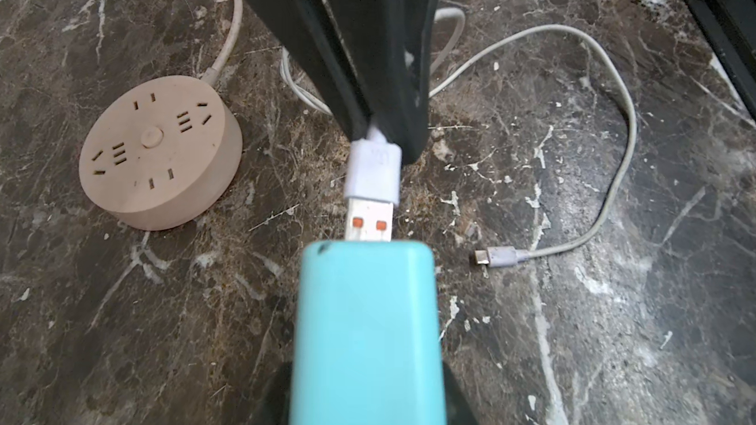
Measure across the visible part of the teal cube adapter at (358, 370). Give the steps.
Actual size ~ 2.6 cm
Edge pixels: (292, 370), (442, 370)
Apparent size = 442 - 292 = 150 px
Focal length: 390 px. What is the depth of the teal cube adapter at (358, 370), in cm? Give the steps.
Distance = focal length * actual size / apparent size = 390 * 2.6 / 150 = 6.8 cm
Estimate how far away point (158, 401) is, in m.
0.209
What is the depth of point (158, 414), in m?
0.206
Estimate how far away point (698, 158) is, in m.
0.231
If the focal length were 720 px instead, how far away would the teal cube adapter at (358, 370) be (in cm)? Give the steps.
Distance = focal length * actual size / apparent size = 720 * 2.6 / 150 = 12.5 cm
